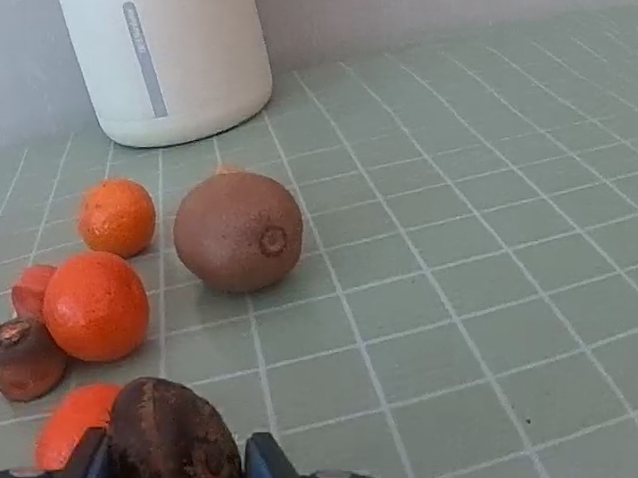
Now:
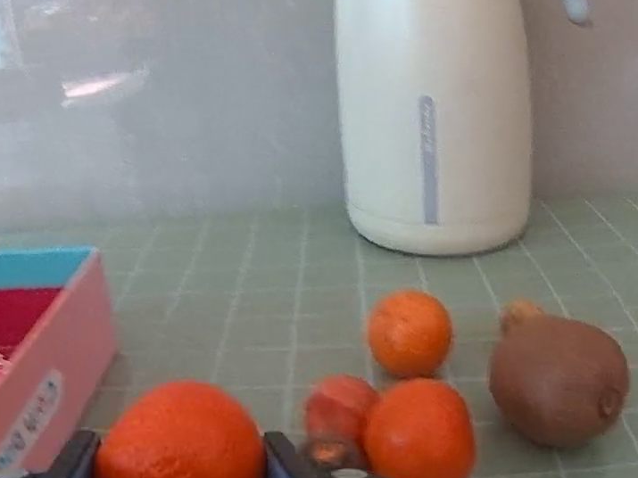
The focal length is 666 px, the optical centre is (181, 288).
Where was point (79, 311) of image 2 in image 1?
out of view
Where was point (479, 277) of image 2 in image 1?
[214, 155]
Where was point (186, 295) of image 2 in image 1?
out of view
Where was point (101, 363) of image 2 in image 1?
out of view
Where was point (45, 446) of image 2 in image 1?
out of view
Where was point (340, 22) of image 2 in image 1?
out of view
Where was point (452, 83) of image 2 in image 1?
out of view
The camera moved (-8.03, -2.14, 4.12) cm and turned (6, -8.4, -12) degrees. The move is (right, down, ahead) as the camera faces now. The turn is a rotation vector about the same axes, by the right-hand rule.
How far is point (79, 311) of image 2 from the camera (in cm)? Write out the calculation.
Same point in image 1: out of view, so can't triangulate
Depth by eye ≈ 29.0 cm
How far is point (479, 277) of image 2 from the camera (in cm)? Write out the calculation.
Same point in image 1: (214, 155)
Lens distortion: too large to triangulate
Depth by eye ≈ 35.4 cm
